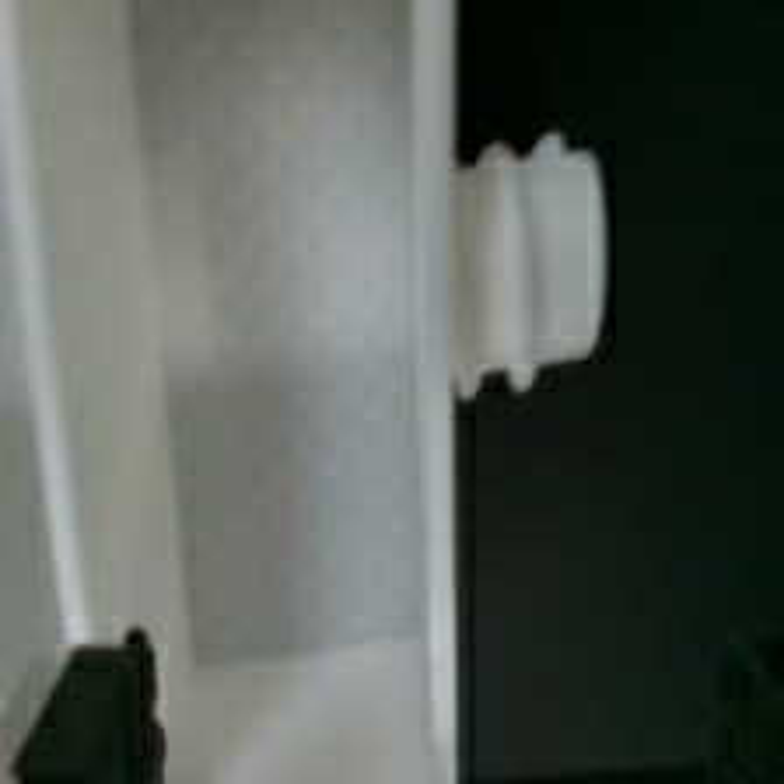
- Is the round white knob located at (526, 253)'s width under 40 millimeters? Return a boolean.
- True
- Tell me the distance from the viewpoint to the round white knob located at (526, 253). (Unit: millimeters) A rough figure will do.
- 93 millimeters.
